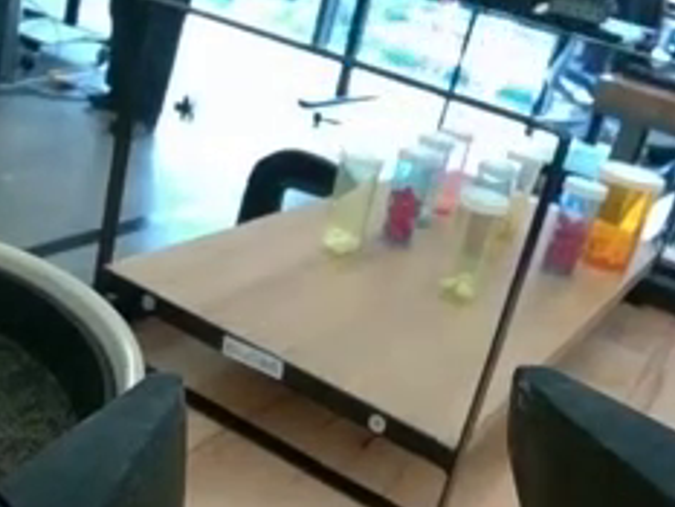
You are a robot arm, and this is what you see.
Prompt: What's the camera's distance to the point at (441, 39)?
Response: Approximately 424.2 centimetres

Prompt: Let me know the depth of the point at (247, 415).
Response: Approximately 43.9 centimetres

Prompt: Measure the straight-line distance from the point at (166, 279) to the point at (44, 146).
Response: Approximately 285.8 centimetres

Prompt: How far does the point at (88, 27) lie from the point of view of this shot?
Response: Approximately 457.8 centimetres

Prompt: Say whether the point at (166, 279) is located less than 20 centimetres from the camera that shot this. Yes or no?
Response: No

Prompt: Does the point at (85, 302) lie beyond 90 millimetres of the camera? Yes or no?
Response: Yes

